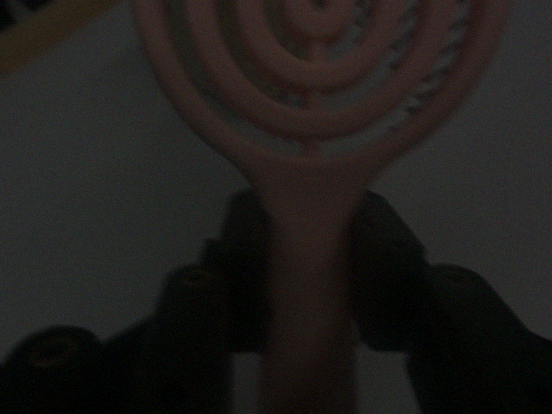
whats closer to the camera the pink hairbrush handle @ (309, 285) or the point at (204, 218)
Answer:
The pink hairbrush handle @ (309, 285).
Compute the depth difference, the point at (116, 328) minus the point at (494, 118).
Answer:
-0.034 meters.
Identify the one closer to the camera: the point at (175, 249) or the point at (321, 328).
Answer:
The point at (321, 328).
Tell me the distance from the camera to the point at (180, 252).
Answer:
0.211 meters.
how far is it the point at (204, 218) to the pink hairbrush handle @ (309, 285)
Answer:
0.143 meters.
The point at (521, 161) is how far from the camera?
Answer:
0.214 meters.
